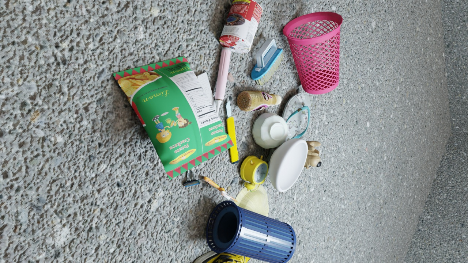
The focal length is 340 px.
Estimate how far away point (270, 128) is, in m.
1.012
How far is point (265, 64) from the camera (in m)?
0.979
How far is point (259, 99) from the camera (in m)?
0.986
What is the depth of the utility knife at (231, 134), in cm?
97.3
